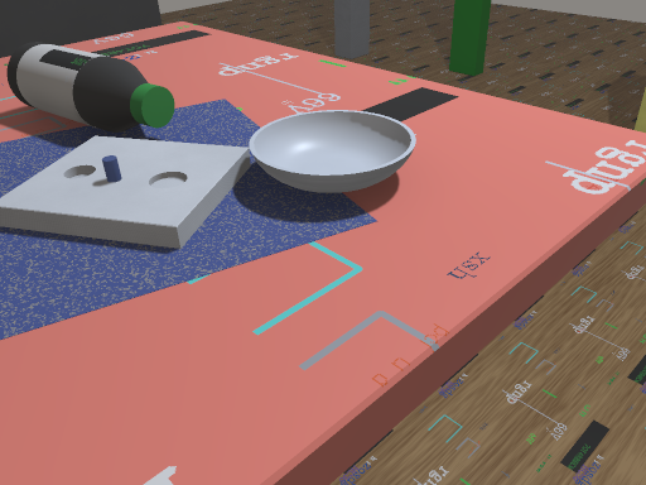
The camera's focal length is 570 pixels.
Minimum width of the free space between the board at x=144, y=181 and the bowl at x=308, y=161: 1.0 centimeters
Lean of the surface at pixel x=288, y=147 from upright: 51 degrees
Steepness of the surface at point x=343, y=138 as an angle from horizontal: 39 degrees
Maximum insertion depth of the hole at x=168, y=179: 0.4 centimeters
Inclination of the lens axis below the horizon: 33 degrees
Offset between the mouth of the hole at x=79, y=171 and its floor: 0.6 centimeters
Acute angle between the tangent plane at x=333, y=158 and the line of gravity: 90 degrees
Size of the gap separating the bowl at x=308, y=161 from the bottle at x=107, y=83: 8.6 centimeters
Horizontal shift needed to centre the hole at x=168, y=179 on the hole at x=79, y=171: 6.1 centimeters
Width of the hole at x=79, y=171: 1.9 centimeters
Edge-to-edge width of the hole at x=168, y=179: 2.3 centimeters
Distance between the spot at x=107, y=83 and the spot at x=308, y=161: 16.1 centimeters
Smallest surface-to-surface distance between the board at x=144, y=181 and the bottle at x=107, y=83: 1.6 centimeters
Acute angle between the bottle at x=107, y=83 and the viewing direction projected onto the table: 52 degrees
